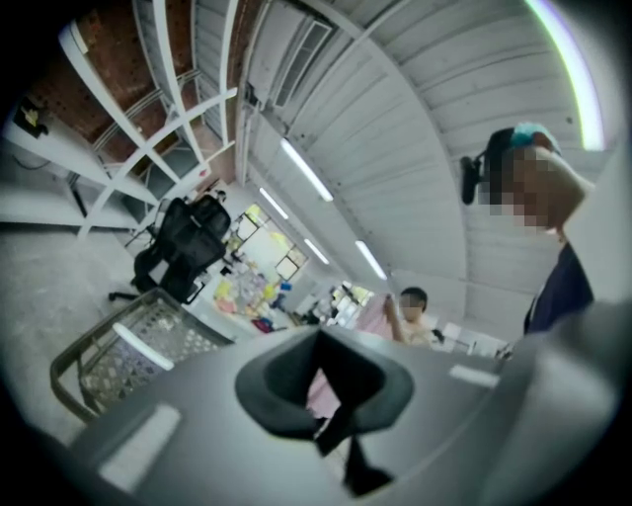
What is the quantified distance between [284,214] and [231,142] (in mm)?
2285

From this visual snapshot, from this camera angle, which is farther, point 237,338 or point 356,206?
point 356,206

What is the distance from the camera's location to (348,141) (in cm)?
151.9

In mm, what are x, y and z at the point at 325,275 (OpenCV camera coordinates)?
(309, 866, 5137)

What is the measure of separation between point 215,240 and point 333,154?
1827 mm

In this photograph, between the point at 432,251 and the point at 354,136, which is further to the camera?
the point at 432,251

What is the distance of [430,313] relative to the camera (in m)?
2.479

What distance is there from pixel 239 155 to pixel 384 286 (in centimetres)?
453.0

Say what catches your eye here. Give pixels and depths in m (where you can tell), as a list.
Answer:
- black chair (183, 242): 0.677 m
- basket (119, 361)

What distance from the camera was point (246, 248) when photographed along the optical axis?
4155 mm

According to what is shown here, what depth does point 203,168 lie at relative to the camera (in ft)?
4.972

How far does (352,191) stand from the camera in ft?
6.930

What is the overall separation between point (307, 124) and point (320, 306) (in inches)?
164.86

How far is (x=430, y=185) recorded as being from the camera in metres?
1.254

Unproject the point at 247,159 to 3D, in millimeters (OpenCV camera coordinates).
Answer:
(-1511, -1992, 2754)

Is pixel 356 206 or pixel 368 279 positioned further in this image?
pixel 368 279

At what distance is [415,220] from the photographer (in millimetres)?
1709

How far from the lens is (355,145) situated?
150.1cm
